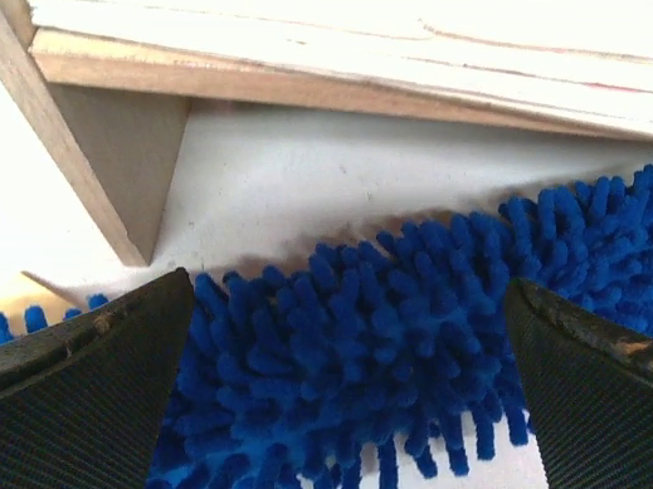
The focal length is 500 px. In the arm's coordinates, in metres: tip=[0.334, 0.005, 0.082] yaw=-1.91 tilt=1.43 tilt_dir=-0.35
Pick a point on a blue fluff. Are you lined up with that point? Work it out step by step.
Blue fluff: at (368, 361)
Going straight down, the gripper lands at: (340, 321)
Gap right in the picture ≈ 0.011 m
Gap up in the picture ≈ -0.012 m
Picture right, in the arm's axes = (cos(yaw), sin(yaw)) = (cos(-1.91), sin(-1.91)) = (-0.333, -0.943)
Picture up, in the arm's axes = (-sin(yaw), cos(yaw)) = (0.943, -0.333)
Move = gap right · picture right + gap up · picture up = 0.011 · (-0.333, -0.943) + (-0.012) · (0.943, -0.333) = (-0.015, -0.006) m
Target = tip + move = (0.334, 0.005) + (-0.015, -0.006) = (0.319, -0.001) m
Length of the move = √((-0.015)² + (-0.006)²) = 0.016 m
Lined up (within 0.02 m)? 0.016 < 0.02, so yes
